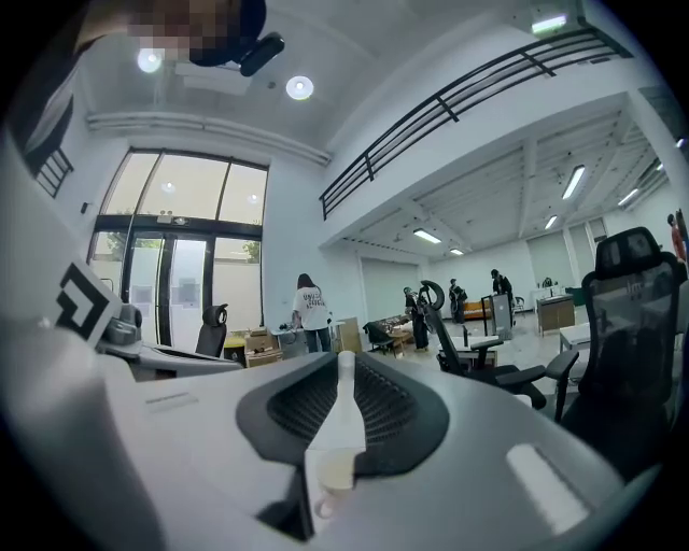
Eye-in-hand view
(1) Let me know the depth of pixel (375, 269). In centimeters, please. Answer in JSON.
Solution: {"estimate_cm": 441.4}
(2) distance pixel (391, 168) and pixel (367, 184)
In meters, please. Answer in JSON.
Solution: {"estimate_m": 0.498}
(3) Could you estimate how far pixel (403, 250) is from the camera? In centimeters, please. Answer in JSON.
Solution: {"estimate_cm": 515.5}
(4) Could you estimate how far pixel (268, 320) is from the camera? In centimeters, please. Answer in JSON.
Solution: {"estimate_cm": 252.2}
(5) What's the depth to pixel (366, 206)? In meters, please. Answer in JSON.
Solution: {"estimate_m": 2.306}
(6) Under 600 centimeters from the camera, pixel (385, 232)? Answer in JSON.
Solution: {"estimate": true}
